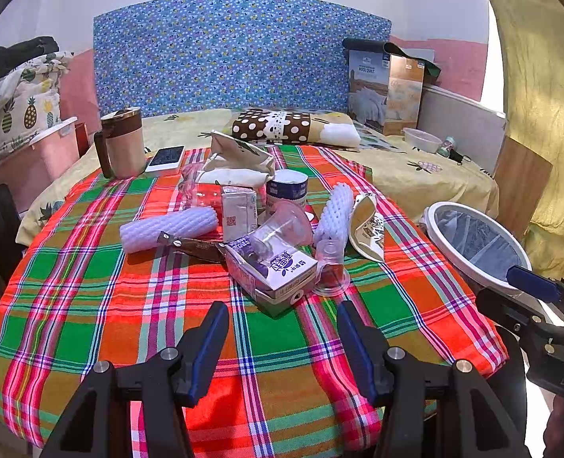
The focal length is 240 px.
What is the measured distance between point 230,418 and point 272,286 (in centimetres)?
10.0

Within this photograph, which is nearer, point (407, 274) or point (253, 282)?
point (253, 282)

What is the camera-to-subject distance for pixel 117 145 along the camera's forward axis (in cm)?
36.4

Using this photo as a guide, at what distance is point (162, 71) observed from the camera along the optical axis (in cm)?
108.5

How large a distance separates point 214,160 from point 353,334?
250 mm

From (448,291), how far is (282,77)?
4.889ft

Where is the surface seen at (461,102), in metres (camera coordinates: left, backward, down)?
(-0.970, -0.929, -0.711)

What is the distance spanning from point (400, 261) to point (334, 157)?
1.083 ft

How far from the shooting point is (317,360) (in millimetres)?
162

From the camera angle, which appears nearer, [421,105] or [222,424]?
[222,424]

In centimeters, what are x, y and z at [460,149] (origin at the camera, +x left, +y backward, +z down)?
(-98.0, -103.1, -45.8)

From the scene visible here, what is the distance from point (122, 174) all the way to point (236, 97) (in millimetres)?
1143

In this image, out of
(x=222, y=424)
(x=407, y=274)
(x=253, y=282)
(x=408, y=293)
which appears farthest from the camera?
(x=407, y=274)

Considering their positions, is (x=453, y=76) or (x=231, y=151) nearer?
(x=231, y=151)

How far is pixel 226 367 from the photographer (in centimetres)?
15.2

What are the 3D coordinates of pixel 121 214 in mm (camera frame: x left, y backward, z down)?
(235, -302, -24)

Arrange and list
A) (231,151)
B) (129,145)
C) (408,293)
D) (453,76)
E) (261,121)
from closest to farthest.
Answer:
(408,293)
(231,151)
(129,145)
(261,121)
(453,76)

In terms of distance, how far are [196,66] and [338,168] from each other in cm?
124.2

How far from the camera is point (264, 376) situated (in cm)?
15.0

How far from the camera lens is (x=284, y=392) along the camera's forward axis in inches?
5.44

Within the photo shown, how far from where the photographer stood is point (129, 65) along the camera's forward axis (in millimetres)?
988

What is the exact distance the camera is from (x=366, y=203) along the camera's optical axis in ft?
0.777

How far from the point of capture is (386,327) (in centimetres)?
18.3
